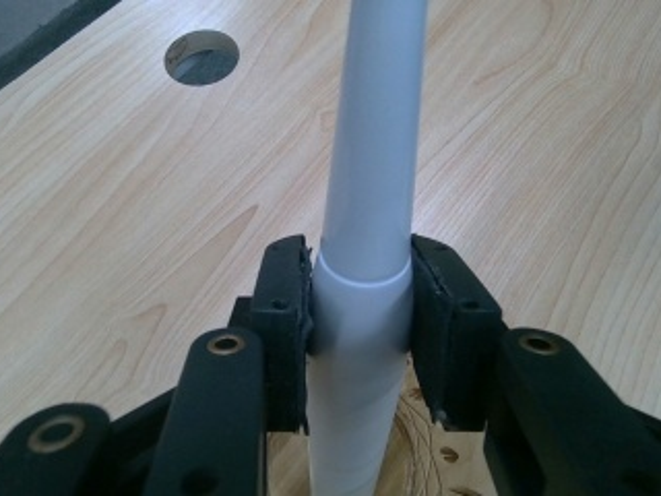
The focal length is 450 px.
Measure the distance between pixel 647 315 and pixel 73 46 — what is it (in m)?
0.38

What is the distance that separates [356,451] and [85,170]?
22.2 centimetres

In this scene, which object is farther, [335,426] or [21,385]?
[21,385]

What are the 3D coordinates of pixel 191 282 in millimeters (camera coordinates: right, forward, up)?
(-72, 228, -18)

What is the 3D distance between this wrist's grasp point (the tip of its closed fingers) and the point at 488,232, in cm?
15.3

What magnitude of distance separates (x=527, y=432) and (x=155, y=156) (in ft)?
0.81

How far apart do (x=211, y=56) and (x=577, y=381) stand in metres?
0.30

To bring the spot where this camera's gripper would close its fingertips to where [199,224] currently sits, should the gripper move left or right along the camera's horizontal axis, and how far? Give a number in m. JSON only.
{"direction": "left", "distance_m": 0.076}

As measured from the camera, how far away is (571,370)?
0.221 ft

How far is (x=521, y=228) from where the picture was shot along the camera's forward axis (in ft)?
0.80

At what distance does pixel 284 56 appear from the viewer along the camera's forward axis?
29.1cm

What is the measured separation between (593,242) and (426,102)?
0.405ft

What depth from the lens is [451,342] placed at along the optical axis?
0.08 m

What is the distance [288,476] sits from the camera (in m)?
0.19

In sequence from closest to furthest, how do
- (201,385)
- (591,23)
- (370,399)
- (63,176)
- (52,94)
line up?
1. (201,385)
2. (370,399)
3. (63,176)
4. (52,94)
5. (591,23)

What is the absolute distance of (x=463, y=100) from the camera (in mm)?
279

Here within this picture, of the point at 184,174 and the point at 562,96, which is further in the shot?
the point at 562,96

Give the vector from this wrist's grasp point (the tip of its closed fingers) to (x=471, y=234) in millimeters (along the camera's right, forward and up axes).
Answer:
(71, 128, 15)

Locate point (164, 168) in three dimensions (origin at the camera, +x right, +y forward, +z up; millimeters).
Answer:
(-96, 255, 46)

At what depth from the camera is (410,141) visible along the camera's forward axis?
0.265 feet

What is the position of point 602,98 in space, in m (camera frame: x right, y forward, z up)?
(0.167, 0.282, 0.092)

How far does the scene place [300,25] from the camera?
0.30m

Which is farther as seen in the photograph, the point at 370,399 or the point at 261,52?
the point at 261,52

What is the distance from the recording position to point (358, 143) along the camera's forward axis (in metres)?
0.08

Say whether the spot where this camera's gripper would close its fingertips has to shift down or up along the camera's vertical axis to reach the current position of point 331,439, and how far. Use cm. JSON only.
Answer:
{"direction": "down", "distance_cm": 4.5}

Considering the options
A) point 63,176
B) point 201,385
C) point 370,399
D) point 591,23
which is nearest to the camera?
point 201,385
